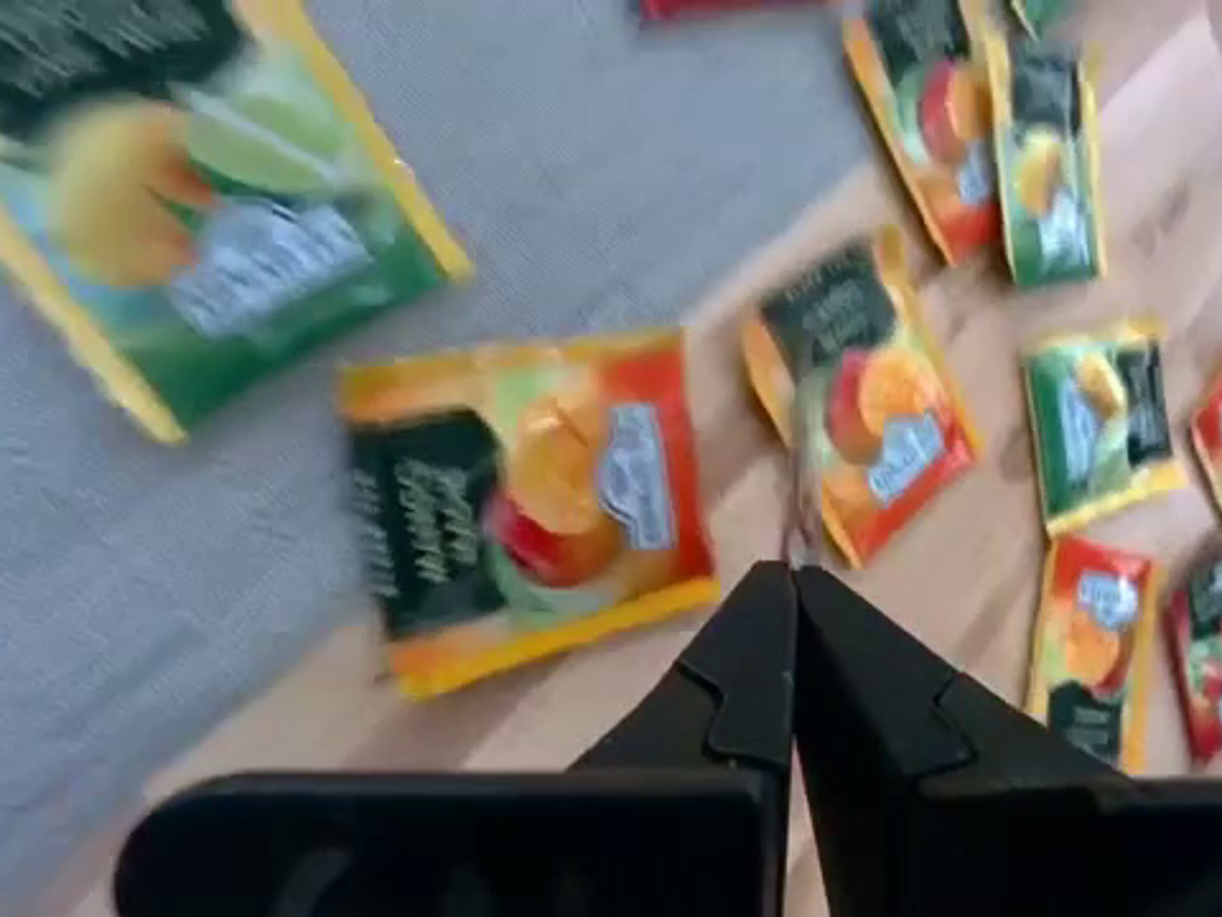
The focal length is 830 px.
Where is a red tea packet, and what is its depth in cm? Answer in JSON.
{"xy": [1215, 612], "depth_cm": 32.1}
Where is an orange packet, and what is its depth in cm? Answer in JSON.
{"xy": [836, 340], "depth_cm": 21.9}
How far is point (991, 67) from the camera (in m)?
0.252
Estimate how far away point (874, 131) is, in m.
0.230
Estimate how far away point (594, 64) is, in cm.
18.4
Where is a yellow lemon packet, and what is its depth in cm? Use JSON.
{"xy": [146, 141], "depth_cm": 13.8}
